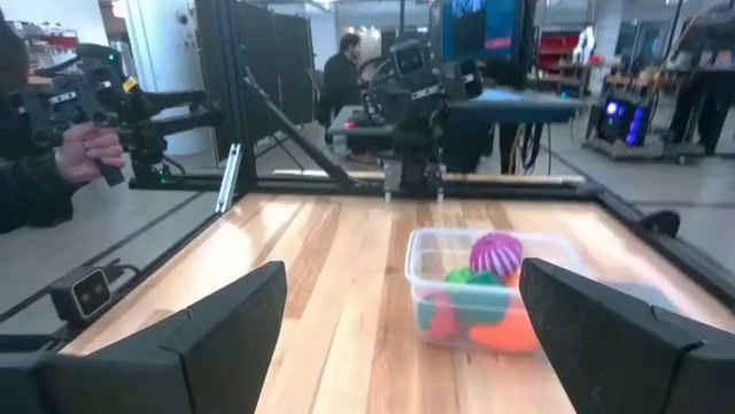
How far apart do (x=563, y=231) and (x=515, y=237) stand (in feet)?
0.846

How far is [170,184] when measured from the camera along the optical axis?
0.835 metres

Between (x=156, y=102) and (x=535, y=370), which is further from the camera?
(x=156, y=102)

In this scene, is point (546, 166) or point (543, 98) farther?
point (546, 166)

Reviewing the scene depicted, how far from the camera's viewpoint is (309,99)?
179.49 inches

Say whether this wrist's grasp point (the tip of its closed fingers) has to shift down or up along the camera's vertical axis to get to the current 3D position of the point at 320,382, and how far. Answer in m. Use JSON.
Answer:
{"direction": "down", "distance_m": 0.139}

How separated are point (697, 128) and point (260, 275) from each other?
5.070 meters

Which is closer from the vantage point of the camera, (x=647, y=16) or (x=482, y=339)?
(x=482, y=339)

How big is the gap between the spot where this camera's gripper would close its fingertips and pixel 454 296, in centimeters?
25.1

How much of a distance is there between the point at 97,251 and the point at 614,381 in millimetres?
2735

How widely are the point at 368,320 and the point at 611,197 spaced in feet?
1.911

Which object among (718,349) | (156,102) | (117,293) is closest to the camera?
(718,349)

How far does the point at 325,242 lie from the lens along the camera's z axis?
1.970 feet

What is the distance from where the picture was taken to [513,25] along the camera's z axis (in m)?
0.944

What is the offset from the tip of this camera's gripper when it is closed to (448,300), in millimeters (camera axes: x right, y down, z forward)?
(63, 65, 238)

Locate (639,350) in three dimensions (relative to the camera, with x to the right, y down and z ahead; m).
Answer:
(0.047, 0.024, 0.065)

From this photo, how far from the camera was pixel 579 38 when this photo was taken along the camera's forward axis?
4.248 m

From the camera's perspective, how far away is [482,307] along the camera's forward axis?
34.4 cm

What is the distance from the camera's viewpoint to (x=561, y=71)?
440.0cm

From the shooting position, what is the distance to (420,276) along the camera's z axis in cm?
44.8

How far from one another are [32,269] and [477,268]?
2576 mm

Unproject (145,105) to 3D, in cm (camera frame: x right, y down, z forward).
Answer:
(-47.2, -22.2, 78.3)

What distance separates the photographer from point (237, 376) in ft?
0.251

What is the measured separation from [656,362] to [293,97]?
4.458 m

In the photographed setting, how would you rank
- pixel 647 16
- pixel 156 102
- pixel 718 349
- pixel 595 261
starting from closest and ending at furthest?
1. pixel 718 349
2. pixel 595 261
3. pixel 156 102
4. pixel 647 16

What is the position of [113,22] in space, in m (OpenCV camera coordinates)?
(-2.466, -1.809, 3.566)

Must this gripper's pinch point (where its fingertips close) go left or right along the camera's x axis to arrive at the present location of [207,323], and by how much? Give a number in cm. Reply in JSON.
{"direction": "left", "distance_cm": 4.0}
